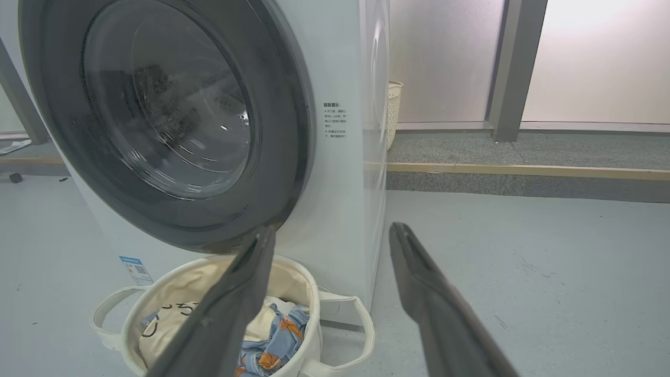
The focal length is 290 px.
Prompt: Which is closer to the camera if you compare point (449, 252) and point (457, 185)?
Response: point (449, 252)

Prompt: Checking: how far is point (417, 219) from my camera right now, in cm? Leave out the unit.
Response: 99.3

Prompt: Does point (504, 114) sit beyond the 62cm mark from the camera? Yes or no?
Response: Yes

